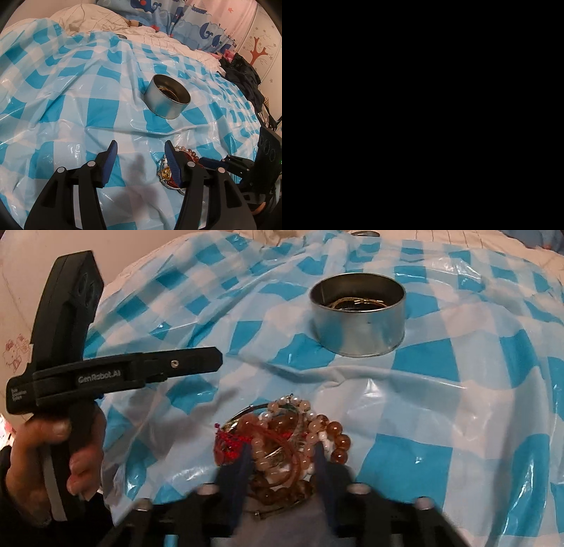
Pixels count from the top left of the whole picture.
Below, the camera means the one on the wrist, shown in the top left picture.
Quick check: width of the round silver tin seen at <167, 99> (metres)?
0.090 m
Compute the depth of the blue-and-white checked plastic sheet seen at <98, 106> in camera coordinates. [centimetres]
18.5 cm
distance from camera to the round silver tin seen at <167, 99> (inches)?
7.6 in
